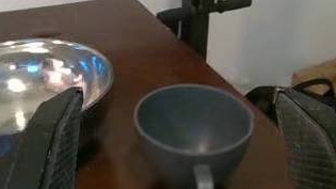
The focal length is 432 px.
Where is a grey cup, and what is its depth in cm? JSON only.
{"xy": [194, 136], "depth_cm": 36.7}
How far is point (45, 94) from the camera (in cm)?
41.6
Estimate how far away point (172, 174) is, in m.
0.324
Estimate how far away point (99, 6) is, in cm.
73.3
